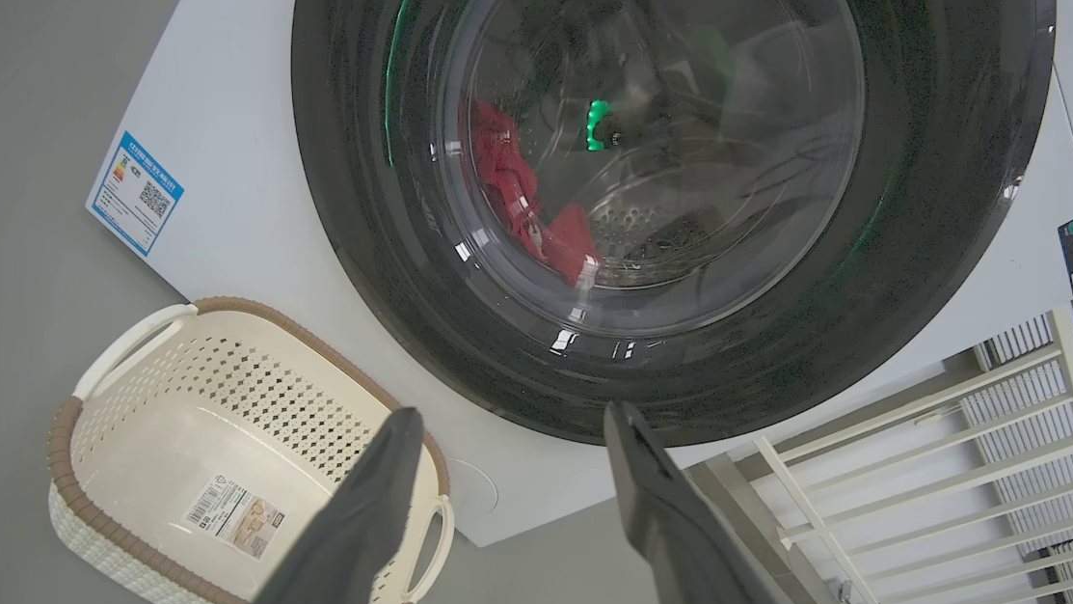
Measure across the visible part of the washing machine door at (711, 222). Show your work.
Actual span ≈ 45.4 cm
Edge pixels: (323, 222), (1001, 222)
Span in pixels = 1001 − 323 = 678 px
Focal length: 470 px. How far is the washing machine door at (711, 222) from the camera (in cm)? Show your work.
Depth = focal length × actual span / span in pixels = 470 × 45.4 / 678 = 31.5 cm
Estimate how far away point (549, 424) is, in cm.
41.3
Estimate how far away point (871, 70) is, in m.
0.277
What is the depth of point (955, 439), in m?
1.300
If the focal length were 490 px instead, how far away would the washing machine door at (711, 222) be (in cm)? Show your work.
Depth = focal length × actual span / span in pixels = 490 × 45.4 / 678 = 32.8 cm
